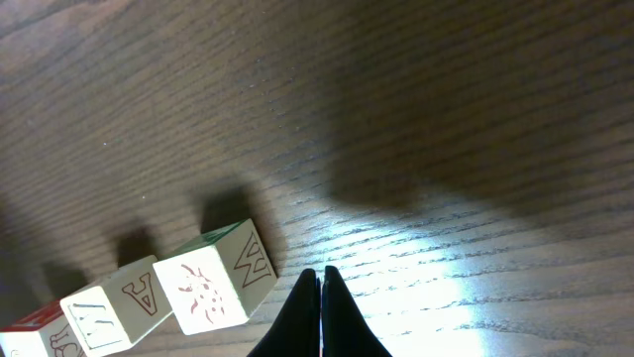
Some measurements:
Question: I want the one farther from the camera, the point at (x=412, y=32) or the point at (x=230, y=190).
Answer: the point at (x=230, y=190)

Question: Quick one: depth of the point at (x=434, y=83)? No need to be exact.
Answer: 10 cm

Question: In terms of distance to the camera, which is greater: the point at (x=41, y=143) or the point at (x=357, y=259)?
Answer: the point at (x=41, y=143)

